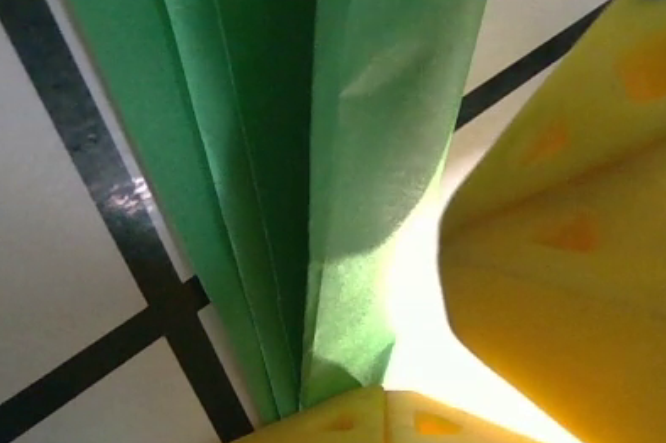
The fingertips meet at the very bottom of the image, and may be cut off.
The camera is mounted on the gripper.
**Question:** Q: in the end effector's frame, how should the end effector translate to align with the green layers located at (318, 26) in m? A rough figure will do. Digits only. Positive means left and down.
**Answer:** [+0.01, -0.06]

